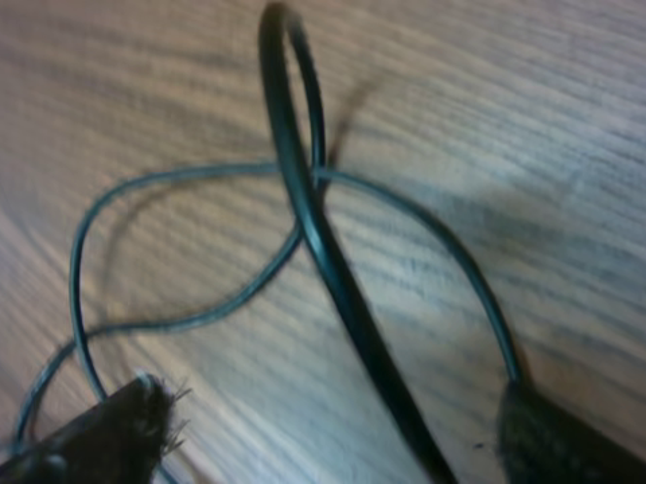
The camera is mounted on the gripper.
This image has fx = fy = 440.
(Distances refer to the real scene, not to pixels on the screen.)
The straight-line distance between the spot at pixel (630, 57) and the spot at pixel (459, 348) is 10.4 centimetres.
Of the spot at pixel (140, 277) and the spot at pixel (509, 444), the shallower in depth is the spot at pixel (509, 444).
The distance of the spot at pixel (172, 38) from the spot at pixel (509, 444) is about 19.7 centimetres.
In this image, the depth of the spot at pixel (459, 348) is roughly 14.4 centimetres.
